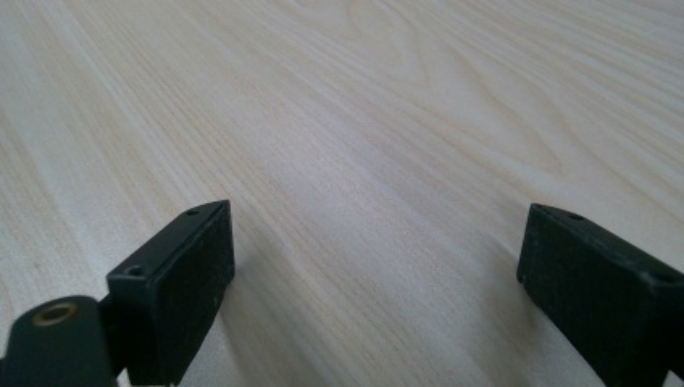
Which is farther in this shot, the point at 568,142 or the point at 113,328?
the point at 568,142

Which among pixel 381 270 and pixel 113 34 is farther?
pixel 113 34

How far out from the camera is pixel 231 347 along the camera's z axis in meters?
0.092

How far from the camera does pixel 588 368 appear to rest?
0.090 meters

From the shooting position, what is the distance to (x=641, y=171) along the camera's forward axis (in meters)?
0.118

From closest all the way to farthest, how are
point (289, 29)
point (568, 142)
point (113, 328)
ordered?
point (113, 328) < point (568, 142) < point (289, 29)

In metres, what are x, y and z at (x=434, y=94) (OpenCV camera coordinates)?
(0.036, -0.038, 0.135)

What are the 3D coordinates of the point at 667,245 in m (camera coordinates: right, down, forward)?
(0.098, 0.016, 0.105)

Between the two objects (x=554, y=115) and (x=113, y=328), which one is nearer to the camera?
(x=113, y=328)

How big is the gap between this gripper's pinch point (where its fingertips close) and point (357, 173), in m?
0.015

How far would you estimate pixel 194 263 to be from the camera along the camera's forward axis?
0.222 feet

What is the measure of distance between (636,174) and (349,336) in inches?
4.32

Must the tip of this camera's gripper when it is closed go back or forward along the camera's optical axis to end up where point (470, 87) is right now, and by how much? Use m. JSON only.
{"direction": "forward", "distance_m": 0.025}

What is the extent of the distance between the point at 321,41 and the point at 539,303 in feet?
0.414

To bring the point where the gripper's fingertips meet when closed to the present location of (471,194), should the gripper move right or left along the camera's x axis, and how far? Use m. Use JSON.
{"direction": "right", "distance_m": 0.034}

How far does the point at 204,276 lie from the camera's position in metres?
0.072

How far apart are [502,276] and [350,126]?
0.230ft

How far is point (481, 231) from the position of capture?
0.108 m

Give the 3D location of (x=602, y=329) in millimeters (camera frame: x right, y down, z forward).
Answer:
(48, 25, 63)

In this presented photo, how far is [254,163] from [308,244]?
0.115 ft

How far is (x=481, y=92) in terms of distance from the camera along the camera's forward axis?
136 mm

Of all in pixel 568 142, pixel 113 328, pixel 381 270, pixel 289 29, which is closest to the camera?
pixel 113 328

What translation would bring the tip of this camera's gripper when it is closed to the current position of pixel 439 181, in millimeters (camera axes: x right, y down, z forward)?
(24, -10, 4)

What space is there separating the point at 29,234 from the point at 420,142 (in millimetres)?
129

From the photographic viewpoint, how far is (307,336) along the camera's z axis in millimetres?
94

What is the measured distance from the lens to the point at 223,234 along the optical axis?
8.2 centimetres

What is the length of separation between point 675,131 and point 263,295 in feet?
0.505
